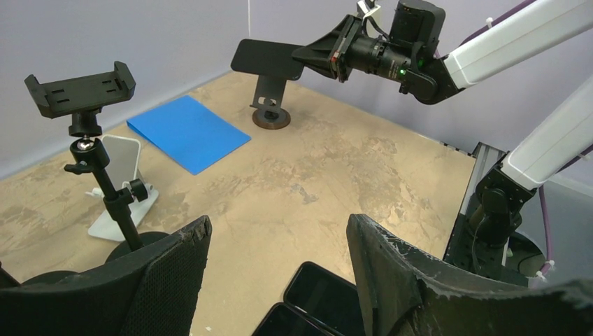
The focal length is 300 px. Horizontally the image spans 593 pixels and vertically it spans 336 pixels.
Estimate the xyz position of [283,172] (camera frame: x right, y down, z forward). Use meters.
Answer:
(-0.035, 0.003, 0.608)

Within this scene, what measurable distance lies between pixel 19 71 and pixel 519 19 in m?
0.744

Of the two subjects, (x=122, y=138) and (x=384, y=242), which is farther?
(x=122, y=138)

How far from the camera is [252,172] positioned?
23.59 inches

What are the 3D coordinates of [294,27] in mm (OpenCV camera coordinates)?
(-18, -406, 849)

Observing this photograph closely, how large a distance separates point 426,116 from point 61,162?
820 mm

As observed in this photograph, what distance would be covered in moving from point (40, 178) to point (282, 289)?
48.1cm

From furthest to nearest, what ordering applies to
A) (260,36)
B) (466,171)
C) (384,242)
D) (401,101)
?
(260,36) → (401,101) → (466,171) → (384,242)

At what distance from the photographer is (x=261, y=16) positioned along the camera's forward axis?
892 mm

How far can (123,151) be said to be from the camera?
45.2 centimetres

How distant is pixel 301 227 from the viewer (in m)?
0.516

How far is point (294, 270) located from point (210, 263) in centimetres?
12.6

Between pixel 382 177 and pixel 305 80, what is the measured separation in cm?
43.9

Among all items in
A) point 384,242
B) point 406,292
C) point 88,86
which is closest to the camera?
point 406,292

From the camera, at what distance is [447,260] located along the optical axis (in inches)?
19.27

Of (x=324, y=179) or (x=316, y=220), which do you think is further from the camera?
(x=324, y=179)

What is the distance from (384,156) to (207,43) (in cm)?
56.5

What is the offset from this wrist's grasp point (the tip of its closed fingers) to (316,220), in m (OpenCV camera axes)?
(0.035, 0.061, 0.381)

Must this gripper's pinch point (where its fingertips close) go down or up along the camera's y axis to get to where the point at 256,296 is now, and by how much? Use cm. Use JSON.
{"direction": "down", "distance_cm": 15.2}

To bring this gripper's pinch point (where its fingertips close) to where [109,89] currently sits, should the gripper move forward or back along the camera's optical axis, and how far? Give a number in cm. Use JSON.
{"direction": "forward", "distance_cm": 11.8}

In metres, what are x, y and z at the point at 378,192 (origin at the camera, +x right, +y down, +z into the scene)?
(0.154, 0.042, 0.594)

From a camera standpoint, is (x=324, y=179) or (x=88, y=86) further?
(x=324, y=179)

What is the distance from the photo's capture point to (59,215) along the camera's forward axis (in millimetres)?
485

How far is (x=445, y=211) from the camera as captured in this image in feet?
1.884

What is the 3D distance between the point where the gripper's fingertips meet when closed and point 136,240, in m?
0.320

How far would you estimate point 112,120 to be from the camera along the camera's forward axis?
2.222 ft

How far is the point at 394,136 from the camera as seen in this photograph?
2.431 feet
